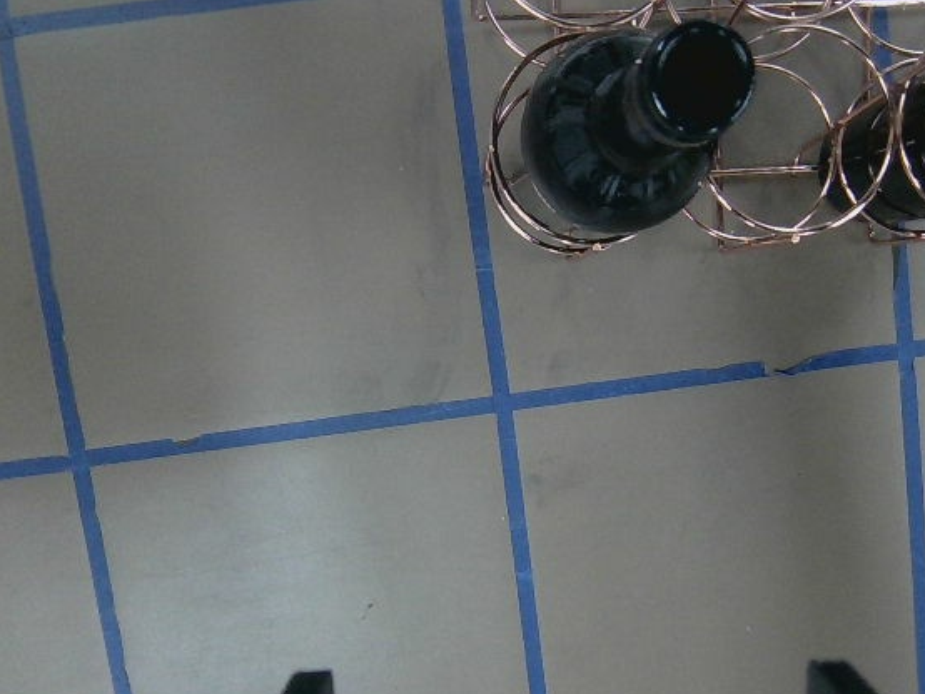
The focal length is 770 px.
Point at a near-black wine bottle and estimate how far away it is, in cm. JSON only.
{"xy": [628, 112], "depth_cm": 20.8}
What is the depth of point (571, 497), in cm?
45.4
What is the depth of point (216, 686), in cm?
45.9
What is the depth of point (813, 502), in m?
0.46
